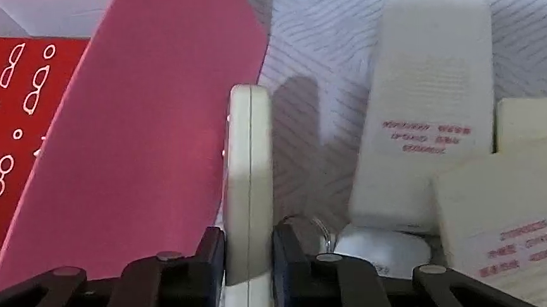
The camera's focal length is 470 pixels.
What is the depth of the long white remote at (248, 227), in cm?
13.4
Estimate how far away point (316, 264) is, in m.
0.100
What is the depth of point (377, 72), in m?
0.208
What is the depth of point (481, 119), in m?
0.177
